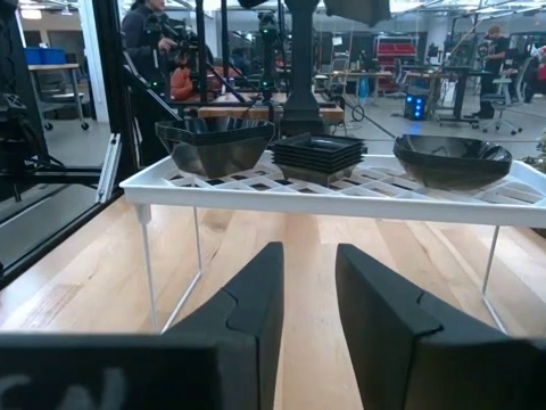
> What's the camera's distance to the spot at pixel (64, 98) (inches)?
About 141.3 inches.
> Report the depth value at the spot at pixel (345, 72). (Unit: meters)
About 3.790 meters.
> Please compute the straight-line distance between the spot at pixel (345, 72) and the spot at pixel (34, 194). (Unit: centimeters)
About 356.3 centimeters.
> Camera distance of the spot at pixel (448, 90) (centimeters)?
About 381.2 centimeters.
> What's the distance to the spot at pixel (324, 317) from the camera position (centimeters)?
About 37.4 centimeters.
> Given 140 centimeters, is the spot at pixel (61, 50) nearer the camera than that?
No.
